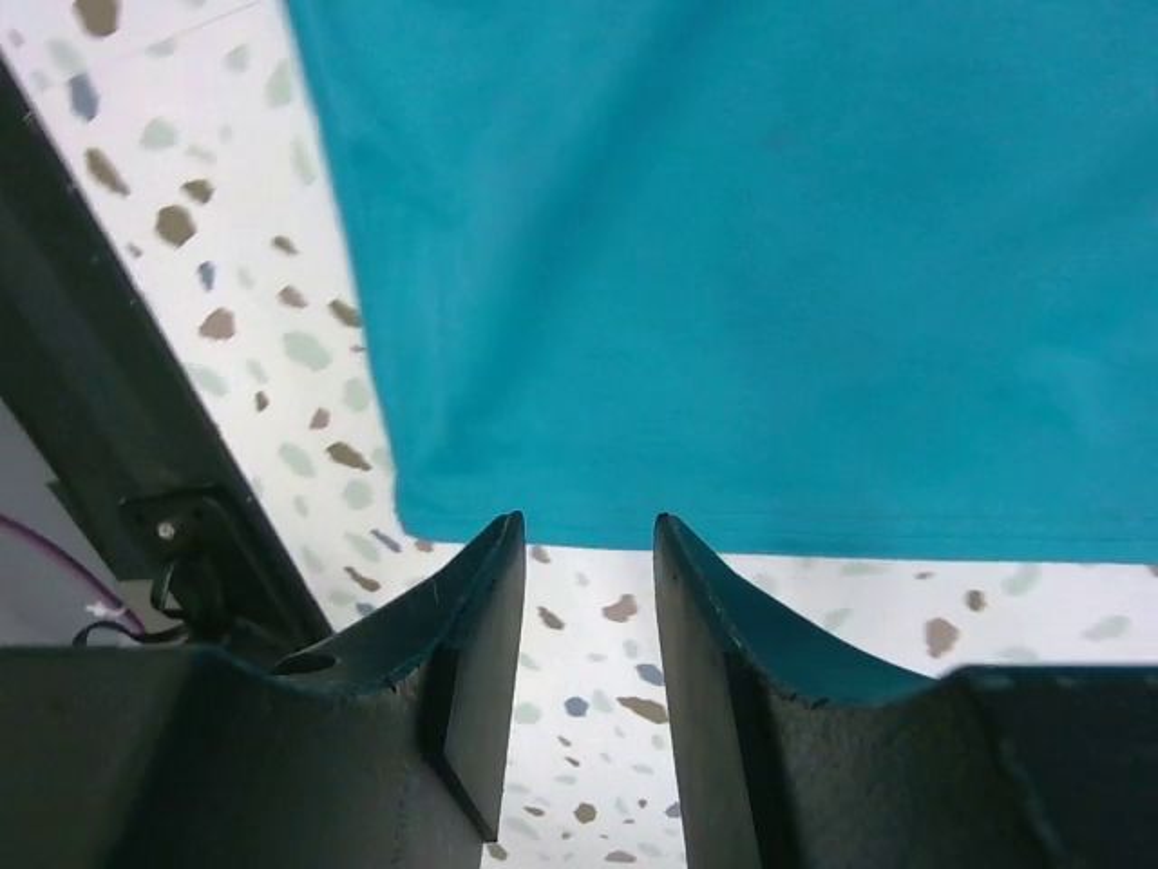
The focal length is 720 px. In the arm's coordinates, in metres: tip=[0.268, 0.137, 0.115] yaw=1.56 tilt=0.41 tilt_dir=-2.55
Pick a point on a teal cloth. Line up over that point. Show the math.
Teal cloth: pixel (789, 276)
Where the gripper would land: (667, 335)
Offset right in the picture ≈ 0.037 m
Offset up in the picture ≈ 0.023 m
Picture right, in the arm's axes = (cos(yaw), sin(yaw)) = (cos(1.56), sin(1.56)) = (0.011, 1.000)
Picture up, in the arm's axes = (-sin(yaw), cos(yaw)) = (-1.000, 0.011)
Move = offset right × picture right + offset up × picture up = 0.037 × (0.011, 1.000) + 0.023 × (-1.000, 0.011) = (-0.023, 0.037) m
Goal = tip + move = (0.268, 0.137) + (-0.023, 0.037) = (0.245, 0.174) m
Length of the move = √((-0.023)² + 0.037²) = 0.044 m
Already lined up (within 0.02 m)? 0.044 ≥ 0.02, so no
